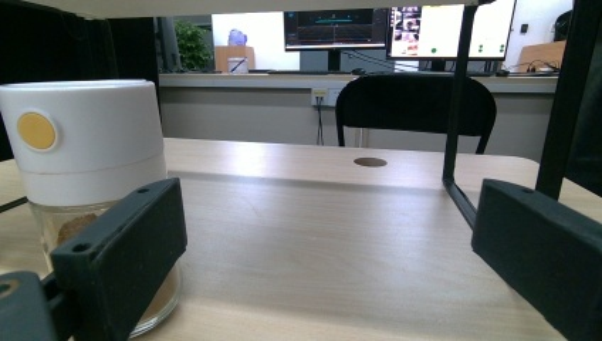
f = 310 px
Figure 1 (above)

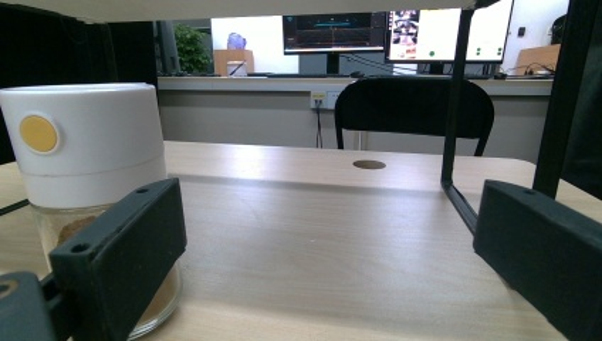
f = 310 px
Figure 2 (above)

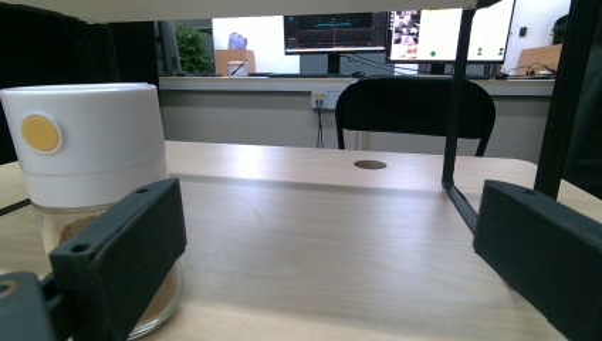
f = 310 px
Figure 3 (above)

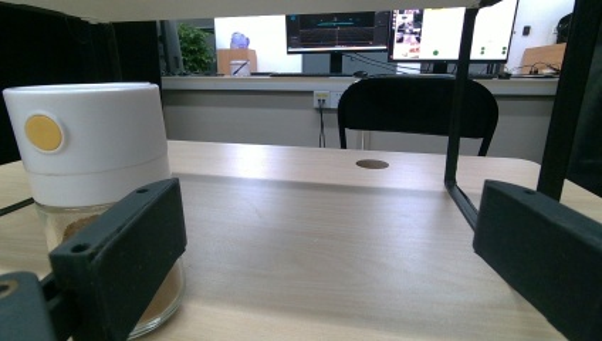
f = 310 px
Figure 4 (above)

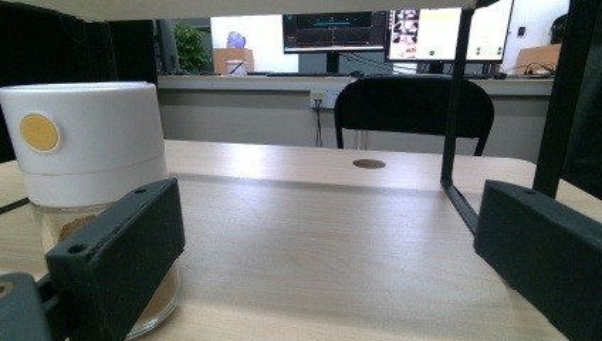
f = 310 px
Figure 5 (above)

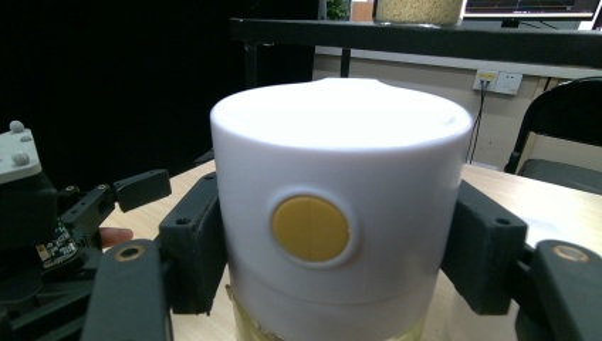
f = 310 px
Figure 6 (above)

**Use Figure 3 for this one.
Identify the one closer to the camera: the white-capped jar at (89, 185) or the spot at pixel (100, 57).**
the white-capped jar at (89, 185)

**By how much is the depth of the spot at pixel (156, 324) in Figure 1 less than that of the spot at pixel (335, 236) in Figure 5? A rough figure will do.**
10 cm

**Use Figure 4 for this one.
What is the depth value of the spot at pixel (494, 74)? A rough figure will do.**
145 cm

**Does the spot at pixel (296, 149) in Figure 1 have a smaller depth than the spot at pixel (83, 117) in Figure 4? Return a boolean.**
false

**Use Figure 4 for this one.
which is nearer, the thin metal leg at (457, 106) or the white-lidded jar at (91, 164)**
the white-lidded jar

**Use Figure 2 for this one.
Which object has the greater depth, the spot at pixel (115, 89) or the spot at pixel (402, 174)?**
the spot at pixel (402, 174)

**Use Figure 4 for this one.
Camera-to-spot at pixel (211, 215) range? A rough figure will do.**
31 cm

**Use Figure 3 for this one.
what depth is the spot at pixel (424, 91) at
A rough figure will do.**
82 cm

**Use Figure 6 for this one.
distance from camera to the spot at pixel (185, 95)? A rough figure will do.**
134 cm

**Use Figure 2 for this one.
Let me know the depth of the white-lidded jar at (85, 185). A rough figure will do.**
13 cm

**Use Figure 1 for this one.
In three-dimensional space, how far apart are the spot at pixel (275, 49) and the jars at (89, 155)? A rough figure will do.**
455 cm

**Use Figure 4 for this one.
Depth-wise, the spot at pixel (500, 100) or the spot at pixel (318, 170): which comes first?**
the spot at pixel (318, 170)

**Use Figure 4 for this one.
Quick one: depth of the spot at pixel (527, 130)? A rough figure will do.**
141 cm

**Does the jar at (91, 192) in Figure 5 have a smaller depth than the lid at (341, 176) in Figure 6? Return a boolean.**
false

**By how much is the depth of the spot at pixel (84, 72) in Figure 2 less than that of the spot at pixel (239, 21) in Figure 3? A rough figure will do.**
300 cm

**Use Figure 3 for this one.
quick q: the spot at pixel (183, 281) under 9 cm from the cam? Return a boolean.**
false

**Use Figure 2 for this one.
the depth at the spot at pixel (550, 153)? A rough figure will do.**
17 cm

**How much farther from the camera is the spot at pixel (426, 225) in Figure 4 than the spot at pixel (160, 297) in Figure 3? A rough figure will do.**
12 cm

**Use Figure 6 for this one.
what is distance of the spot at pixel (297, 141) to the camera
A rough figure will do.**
4 cm

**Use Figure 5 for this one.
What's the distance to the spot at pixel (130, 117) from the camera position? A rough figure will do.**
13 cm

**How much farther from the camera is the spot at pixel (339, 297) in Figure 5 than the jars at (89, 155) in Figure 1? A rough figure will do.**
7 cm

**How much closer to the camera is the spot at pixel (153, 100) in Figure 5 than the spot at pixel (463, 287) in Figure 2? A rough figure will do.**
6 cm

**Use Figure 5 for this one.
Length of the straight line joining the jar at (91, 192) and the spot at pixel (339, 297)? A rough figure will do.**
15 cm

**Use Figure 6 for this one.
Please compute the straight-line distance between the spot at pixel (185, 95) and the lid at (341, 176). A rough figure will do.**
143 cm

